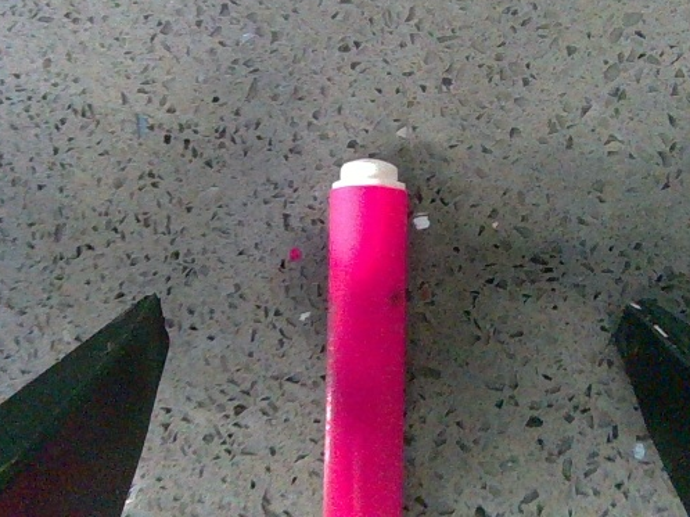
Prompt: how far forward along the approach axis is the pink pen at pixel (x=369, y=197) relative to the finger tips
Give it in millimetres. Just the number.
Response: 13

